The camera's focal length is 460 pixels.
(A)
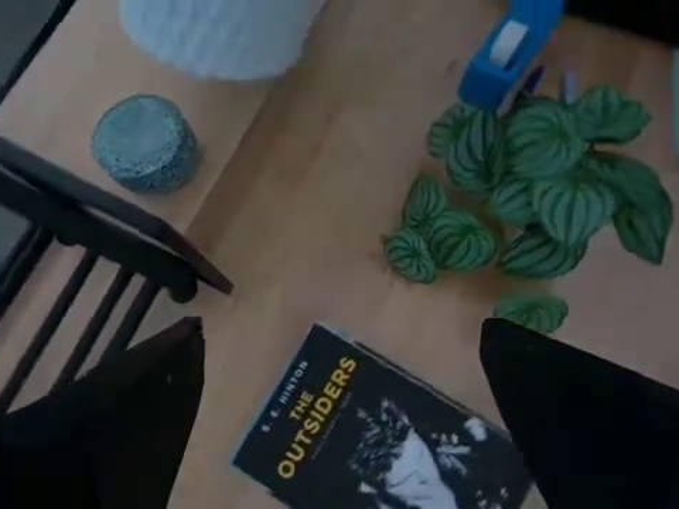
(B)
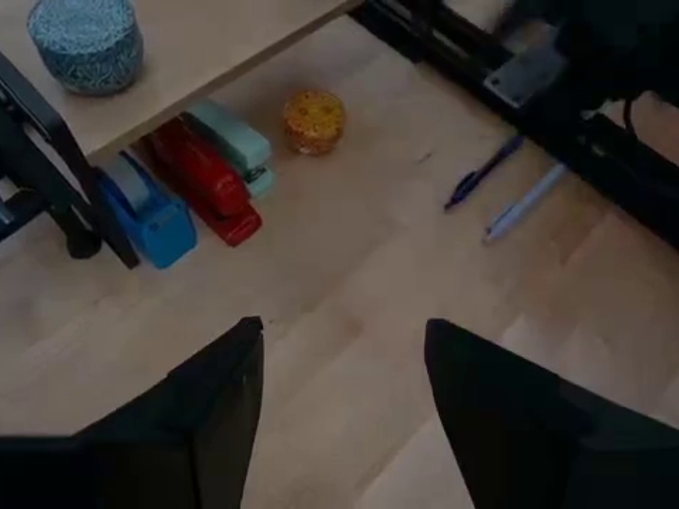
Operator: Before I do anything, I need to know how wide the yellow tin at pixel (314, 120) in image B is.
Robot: 2.4 inches
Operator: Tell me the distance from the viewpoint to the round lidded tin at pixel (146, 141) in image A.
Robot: 11.3 inches
